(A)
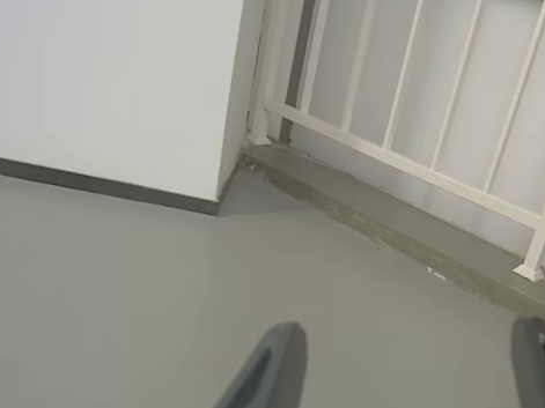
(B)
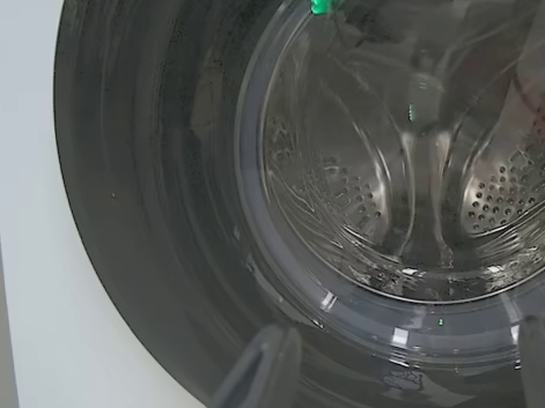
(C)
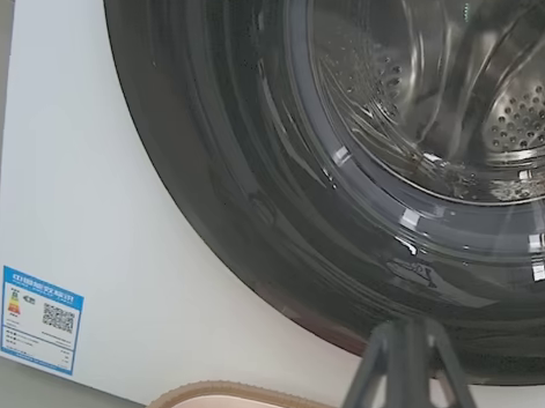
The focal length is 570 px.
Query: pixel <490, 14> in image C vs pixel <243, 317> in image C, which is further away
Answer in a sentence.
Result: That's pixel <243, 317> in image C.
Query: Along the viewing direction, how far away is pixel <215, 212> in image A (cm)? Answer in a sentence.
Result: I'd estimate 153 centimeters.
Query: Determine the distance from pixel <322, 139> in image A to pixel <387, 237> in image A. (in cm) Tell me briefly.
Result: Roughly 45 centimeters in a straight line.
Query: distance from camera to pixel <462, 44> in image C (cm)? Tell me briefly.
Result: Roughly 36 centimeters from the viewpoint.
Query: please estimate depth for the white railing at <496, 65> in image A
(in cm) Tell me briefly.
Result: 134 centimeters or so.
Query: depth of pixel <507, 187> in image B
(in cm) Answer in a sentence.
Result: It's about 38 centimeters away.
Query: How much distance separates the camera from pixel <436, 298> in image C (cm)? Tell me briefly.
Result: Close to 38 centimeters.
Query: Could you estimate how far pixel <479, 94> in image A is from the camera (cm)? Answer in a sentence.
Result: The camera is 137 centimeters from pixel <479, 94> in image A.
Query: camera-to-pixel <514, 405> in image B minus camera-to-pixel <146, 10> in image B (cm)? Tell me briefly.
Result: 5 centimeters behind.
